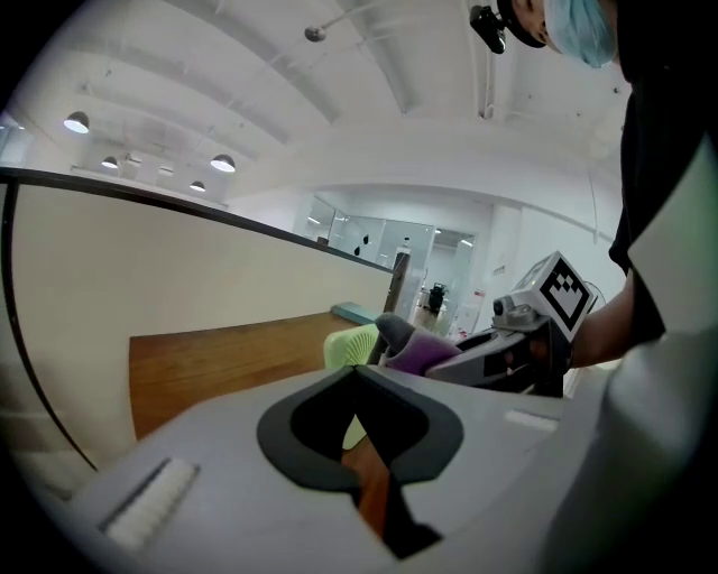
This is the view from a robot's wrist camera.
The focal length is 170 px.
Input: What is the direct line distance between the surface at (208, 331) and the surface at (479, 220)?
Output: Approximately 4.30 m
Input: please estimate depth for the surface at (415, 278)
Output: Approximately 3.81 m
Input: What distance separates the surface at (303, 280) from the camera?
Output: Approximately 0.58 m
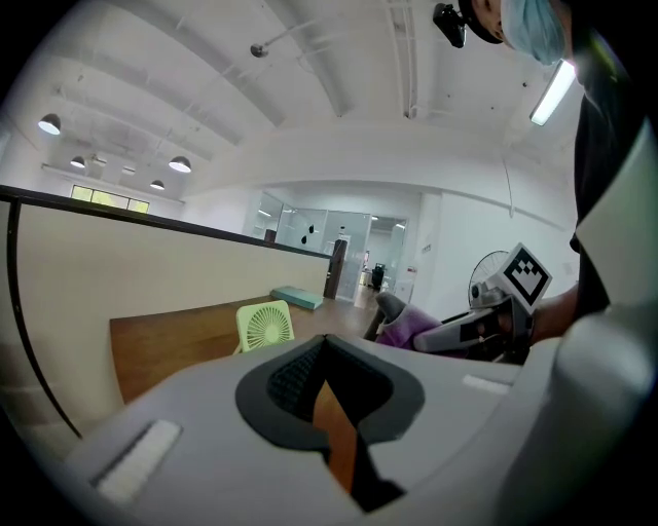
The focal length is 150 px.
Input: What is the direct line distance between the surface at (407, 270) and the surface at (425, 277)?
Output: Approximately 0.90 m
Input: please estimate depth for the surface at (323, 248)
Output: Approximately 4.35 m
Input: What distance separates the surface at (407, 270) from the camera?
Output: Approximately 2.90 m
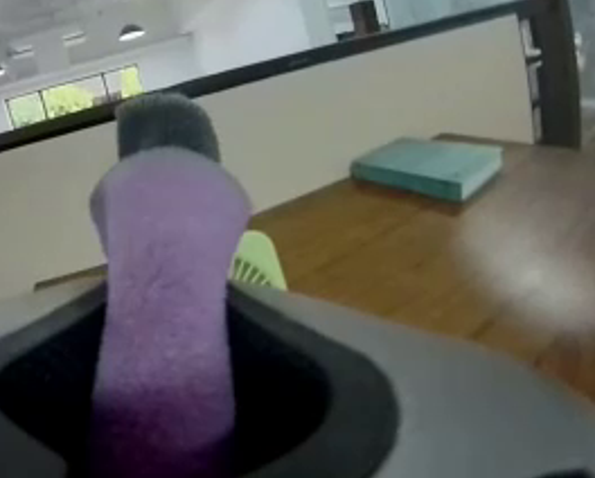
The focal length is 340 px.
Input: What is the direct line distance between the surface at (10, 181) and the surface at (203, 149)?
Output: Approximately 0.56 m
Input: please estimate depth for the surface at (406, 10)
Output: Approximately 3.68 m
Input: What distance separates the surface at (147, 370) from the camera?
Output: Approximately 0.08 m
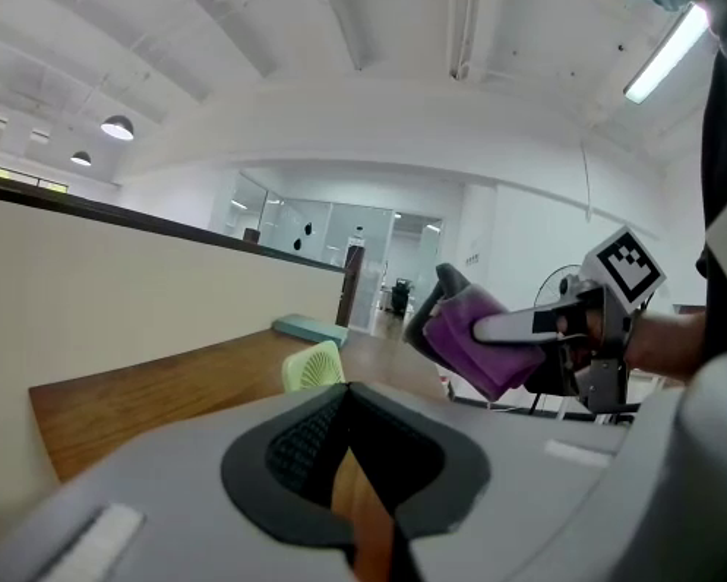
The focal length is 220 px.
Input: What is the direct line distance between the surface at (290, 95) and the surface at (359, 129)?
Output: Approximately 1.34 m
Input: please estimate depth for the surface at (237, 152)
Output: Approximately 2.48 m
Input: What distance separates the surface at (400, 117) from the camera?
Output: Approximately 2.08 m
